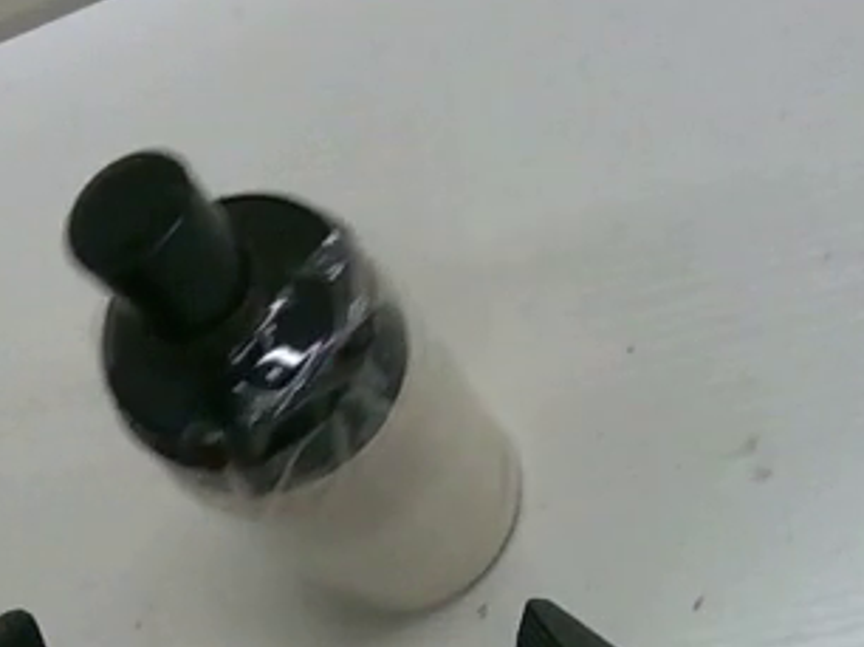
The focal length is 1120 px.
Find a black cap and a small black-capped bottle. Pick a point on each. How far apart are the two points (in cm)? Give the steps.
Black cap: pixel (145, 230), depth ≈ 17.9 cm
Small black-capped bottle: pixel (269, 365), depth ≈ 19.8 cm
Offset across the image ≈ 2.8 cm
Depth offset = 19.8 - 17.9 = 1.9 cm
Distance = √(offset across the image² + depth offset²) = √(2.8² + 1.9²) = 3.4 cm
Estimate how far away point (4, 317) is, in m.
0.391
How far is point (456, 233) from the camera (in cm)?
32.9
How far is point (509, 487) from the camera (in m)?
0.284
